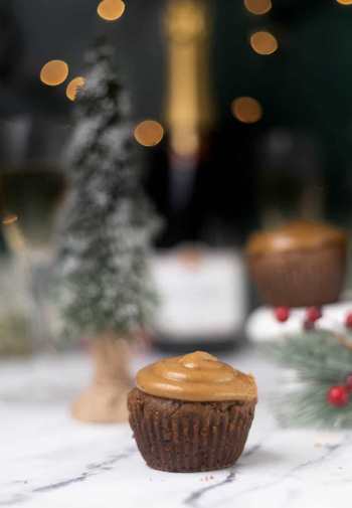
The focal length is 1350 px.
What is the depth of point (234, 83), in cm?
127.9
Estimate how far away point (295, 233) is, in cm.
90.1
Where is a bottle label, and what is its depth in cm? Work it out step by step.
Pixel: (200, 295)
Edge pixels: (189, 340), (210, 250)
Size in pixels = √((210 - 189)² + (340 - 250)²) = 92 px
Actual size ≈ 7.9 cm
Depth = focal length × actual size / size in pixels = 1350 × 7.9 / 92 = 115.9 cm
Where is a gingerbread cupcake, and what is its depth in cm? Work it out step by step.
Pixel: (191, 412)
Edge pixels: (131, 426), (255, 398)
Size in pixels = √((255 - 131)² + (426 - 398)²) = 127 px
Actual size ≈ 6.8 cm
Depth = focal length × actual size / size in pixels = 1350 × 6.8 / 127 = 72.3 cm
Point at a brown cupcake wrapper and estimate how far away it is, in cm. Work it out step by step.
Pixel: (191, 435)
Edge pixels: (134, 436), (247, 433)
Size in pixels = √((247 - 134)² + (436 - 433)²) = 113 px
Actual size ≈ 6.1 cm
Depth = focal length × actual size / size in pixels = 1350 × 6.1 / 113 = 72.9 cm
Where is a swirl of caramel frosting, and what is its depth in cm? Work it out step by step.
Pixel: (196, 379)
Edge pixels: (137, 374), (255, 385)
Size in pixels = √((255 - 137)² + (385 - 374)²) = 119 px
Actual size ≈ 6.4 cm
Depth = focal length × actual size / size in pixels = 1350 × 6.4 / 119 = 72.6 cm
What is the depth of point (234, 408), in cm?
72.1
